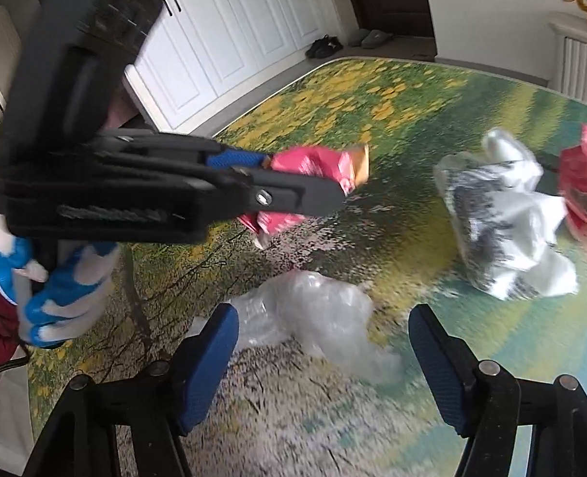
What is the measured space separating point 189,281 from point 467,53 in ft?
4.80

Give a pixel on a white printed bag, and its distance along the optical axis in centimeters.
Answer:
[503,224], 9.6 centimeters

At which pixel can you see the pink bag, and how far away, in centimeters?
(319, 164), 13.3 centimeters

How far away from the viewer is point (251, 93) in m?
1.81

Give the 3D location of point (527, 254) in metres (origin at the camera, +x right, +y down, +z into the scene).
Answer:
(0.090, 0.007, 0.090)

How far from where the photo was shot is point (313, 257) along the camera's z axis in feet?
0.54

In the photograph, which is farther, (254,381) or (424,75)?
(424,75)

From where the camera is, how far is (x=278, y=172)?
112 mm

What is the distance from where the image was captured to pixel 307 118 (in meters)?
0.28

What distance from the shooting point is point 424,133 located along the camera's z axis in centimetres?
19.9

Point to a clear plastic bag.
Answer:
(319, 312)

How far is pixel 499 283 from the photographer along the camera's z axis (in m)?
0.10

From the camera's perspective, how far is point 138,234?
0.245ft

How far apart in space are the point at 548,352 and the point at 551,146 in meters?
0.15

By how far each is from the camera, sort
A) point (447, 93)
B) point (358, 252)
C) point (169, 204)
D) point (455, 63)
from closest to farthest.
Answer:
1. point (169, 204)
2. point (358, 252)
3. point (447, 93)
4. point (455, 63)

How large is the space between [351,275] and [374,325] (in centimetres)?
3.0

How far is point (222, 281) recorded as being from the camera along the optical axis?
18.1 centimetres

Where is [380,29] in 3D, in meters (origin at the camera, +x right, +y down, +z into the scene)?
(0.631, -1.608, 1.807)

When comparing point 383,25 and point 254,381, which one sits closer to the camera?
point 254,381

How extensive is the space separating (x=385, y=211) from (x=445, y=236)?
39mm
